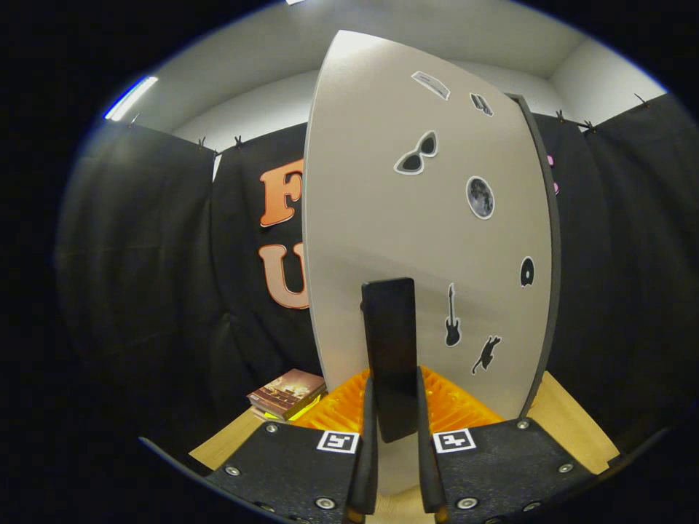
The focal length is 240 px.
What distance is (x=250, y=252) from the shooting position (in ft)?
3.39

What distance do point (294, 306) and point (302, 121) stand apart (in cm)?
102.1

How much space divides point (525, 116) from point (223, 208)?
4.109 ft

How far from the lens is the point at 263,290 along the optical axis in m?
1.01

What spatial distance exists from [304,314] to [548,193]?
0.92m

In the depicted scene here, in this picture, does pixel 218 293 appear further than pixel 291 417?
Yes

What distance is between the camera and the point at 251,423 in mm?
553

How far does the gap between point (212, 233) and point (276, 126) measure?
716mm

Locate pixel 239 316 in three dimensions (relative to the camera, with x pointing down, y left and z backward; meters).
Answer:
(0.282, 0.535, -1.032)

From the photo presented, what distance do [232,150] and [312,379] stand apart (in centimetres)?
138.7

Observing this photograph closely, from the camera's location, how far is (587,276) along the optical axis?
59.7cm

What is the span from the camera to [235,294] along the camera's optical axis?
3.411 feet

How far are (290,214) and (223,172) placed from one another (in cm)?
62.4

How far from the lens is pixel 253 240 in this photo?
1.03 metres

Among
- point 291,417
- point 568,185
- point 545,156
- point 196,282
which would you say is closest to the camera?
point 545,156

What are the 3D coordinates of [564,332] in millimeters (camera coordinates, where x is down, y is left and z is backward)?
(330, -856, -634)

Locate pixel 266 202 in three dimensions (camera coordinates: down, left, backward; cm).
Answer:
(-30.4, 38.8, -101.2)

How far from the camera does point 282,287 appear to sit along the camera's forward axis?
969 mm

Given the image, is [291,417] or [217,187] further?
[217,187]

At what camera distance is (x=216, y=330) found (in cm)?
97.2

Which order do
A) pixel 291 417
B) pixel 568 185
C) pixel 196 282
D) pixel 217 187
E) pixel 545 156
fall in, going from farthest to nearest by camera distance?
pixel 217 187
pixel 196 282
pixel 568 185
pixel 291 417
pixel 545 156

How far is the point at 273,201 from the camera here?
1.00 metres

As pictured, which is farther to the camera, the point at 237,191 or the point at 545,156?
the point at 237,191
